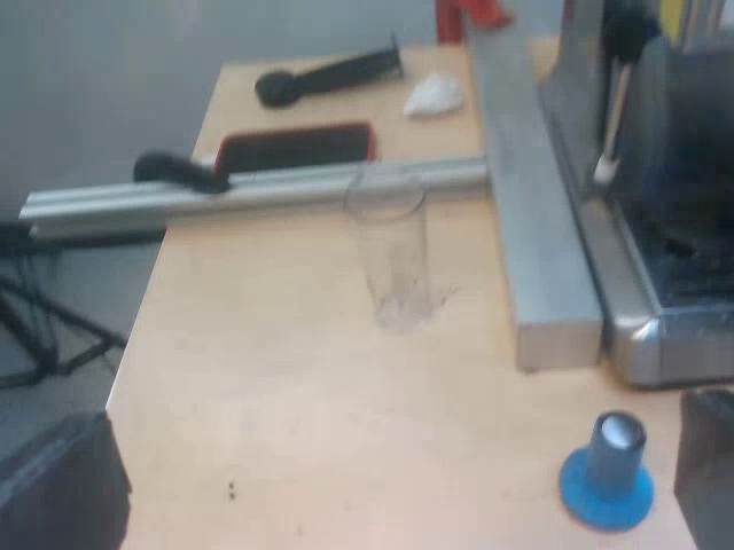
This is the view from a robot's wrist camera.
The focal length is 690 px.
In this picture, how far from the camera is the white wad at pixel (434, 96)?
around 67.1 centimetres
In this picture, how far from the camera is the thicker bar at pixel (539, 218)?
around 49.0 centimetres
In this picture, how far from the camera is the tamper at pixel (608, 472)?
around 36.6 centimetres
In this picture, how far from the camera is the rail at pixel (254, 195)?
around 58.8 centimetres
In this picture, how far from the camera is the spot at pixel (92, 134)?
around 147.6 centimetres
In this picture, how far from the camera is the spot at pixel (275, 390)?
around 47.6 centimetres
